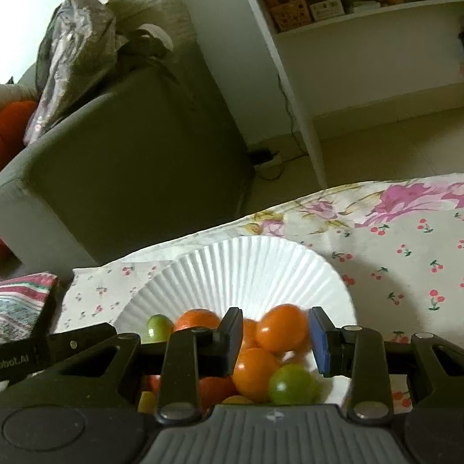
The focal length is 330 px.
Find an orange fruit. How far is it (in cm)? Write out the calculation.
Position in the image: (282, 329)
Edge pixels: (281, 304), (281, 353)
Apparent span = 353 - 304 = 49 px
True span ≈ 3.1 cm
Distance = focal length * true span / apparent span = 330 * 3.1 / 49 = 20.9 cm
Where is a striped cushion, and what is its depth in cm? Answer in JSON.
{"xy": [2, 313], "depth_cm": 34.5}
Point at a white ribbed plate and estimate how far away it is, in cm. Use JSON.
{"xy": [255, 274], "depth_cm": 26.7}
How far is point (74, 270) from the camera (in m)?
0.42
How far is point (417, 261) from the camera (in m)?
0.26
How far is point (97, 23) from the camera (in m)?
0.49
